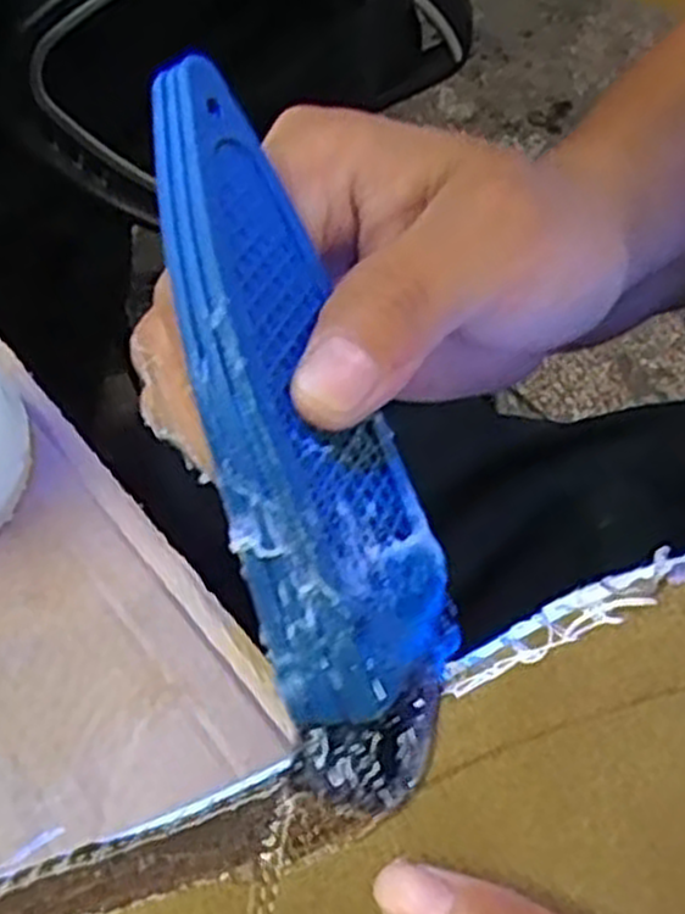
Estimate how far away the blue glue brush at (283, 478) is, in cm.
18.1
